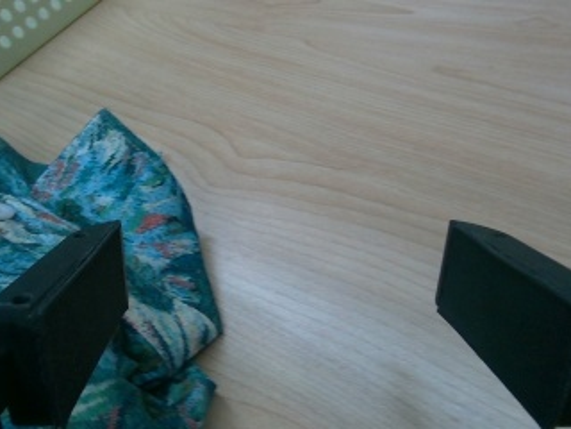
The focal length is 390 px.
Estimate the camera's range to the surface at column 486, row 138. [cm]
20.4 cm
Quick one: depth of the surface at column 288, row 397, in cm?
15.0 cm
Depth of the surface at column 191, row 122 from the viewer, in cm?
24.8 cm
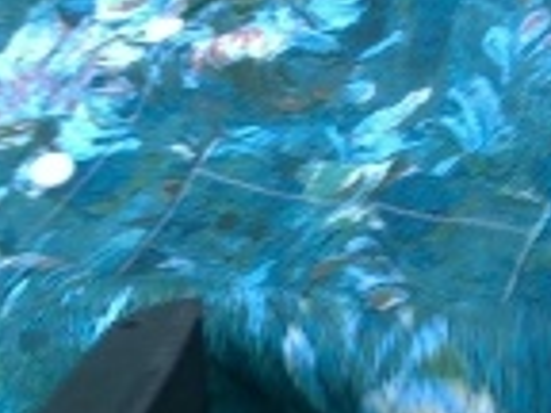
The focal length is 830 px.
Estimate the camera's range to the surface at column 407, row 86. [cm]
25.5 cm
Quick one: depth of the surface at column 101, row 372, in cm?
8.6 cm
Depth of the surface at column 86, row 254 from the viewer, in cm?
23.3 cm
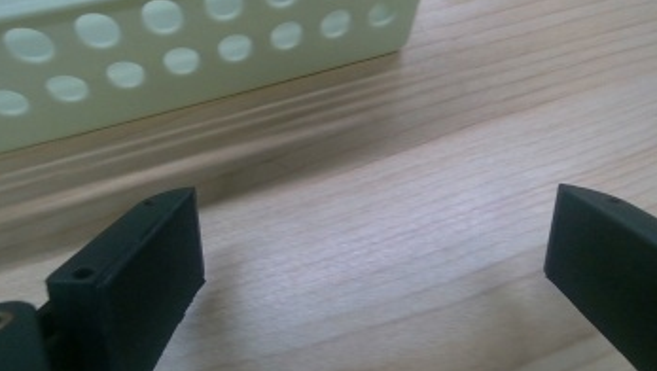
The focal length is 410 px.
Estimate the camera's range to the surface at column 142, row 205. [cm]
8.3 cm
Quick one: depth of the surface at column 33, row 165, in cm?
12.5 cm
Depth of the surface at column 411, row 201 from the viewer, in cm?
12.2 cm
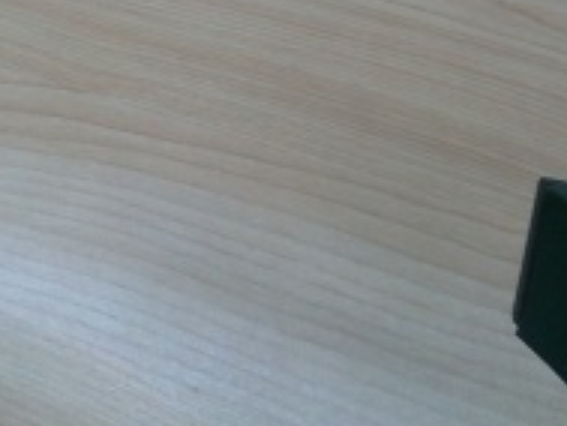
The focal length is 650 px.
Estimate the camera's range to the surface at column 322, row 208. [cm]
21.0 cm
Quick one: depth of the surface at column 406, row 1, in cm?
25.7 cm
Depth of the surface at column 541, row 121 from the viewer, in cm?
22.7 cm
